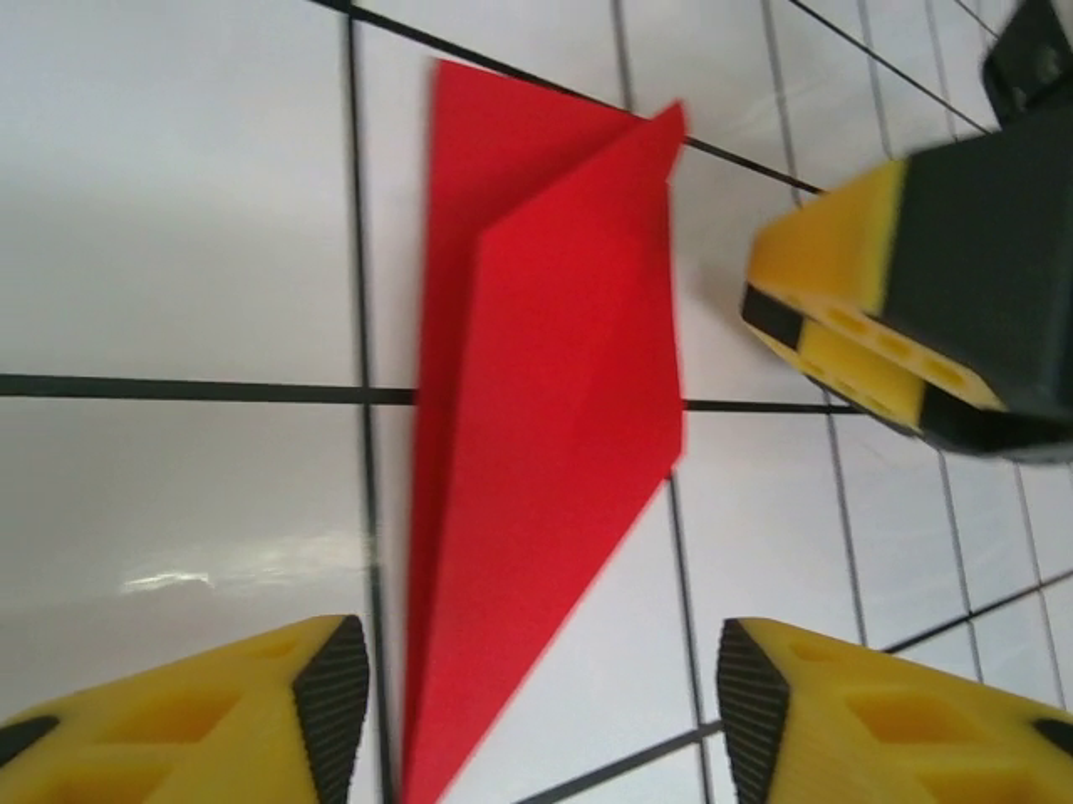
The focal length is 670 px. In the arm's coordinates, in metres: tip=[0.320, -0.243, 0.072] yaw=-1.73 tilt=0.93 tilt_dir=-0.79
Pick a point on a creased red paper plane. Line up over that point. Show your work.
Creased red paper plane: pixel (549, 397)
Going straight down, the gripper lands at: (359, 619)
Error right in the picture: about 0.042 m
Error up in the picture: about 0.053 m
Picture right, in the arm's axes = (cos(yaw), sin(yaw)) = (cos(-1.73), sin(-1.73)) = (-0.159, -0.987)
Picture up, in the arm's axes = (-sin(yaw), cos(yaw)) = (0.987, -0.159)
Move = error right * picture right + error up * picture up = 0.042 * (-0.159, -0.987) + 0.053 * (0.987, -0.159) = (0.046, -0.050) m
Goal = tip + move = (0.320, -0.243) + (0.046, -0.050) = (0.366, -0.293) m
Length of the move = sqrt(0.046^2 + (-0.050)^2) = 0.068 m
Lined up before moving (within 0.02 m)? 0.068 >= 0.02, so no
